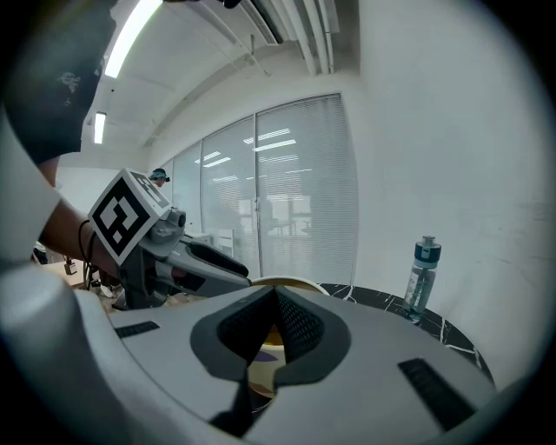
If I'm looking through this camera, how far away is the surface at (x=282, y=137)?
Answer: Approx. 1.35 metres.
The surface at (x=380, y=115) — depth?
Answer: Approx. 0.89 metres.
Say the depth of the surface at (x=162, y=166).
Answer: Approx. 2.44 metres.
